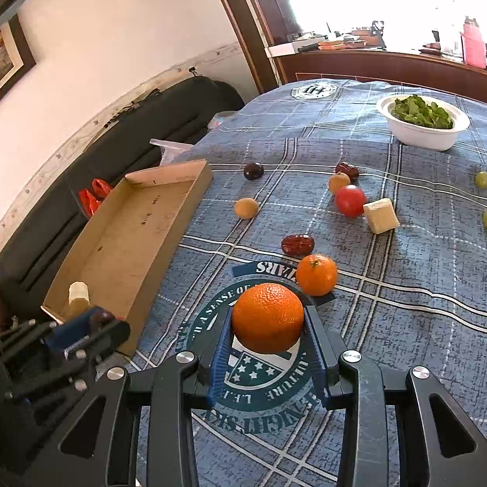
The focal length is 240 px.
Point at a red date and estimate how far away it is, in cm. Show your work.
Location: (297, 245)
Edge pixels: (281, 245), (314, 245)
Size in pixels = 314 − 281 = 33 px
Actual size ≈ 3.2 cm
Depth = focal length × actual size / size in pixels = 240 × 3.2 / 33 = 23.3 cm
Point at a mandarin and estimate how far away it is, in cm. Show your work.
Location: (316, 275)
Edge pixels: (316, 254), (316, 297)
Size in pixels = 297 − 254 = 43 px
Actual size ≈ 3.4 cm
Depth = focal length × actual size / size in pixels = 240 × 3.4 / 43 = 19.0 cm
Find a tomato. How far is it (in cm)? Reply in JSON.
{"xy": [350, 201], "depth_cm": 22.4}
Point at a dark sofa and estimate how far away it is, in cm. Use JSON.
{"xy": [105, 158], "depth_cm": 91.8}
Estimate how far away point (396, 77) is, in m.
0.556
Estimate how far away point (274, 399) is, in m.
0.152
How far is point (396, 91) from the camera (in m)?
0.415
